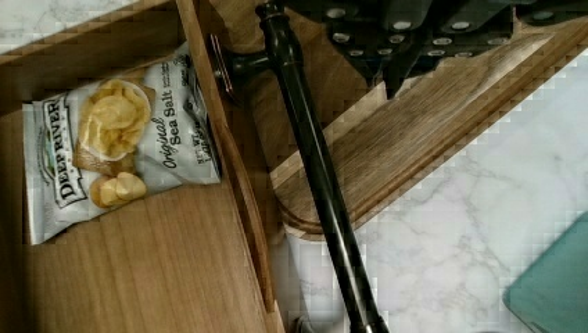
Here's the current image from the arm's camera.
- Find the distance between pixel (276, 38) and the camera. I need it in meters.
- 0.332m.
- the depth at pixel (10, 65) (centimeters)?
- 33.8cm.
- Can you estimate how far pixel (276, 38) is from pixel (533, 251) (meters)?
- 0.284m.
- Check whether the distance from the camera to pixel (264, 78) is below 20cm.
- No.
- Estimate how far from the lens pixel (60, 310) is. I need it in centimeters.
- 39.2cm.
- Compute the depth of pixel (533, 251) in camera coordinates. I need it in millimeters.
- 372mm.
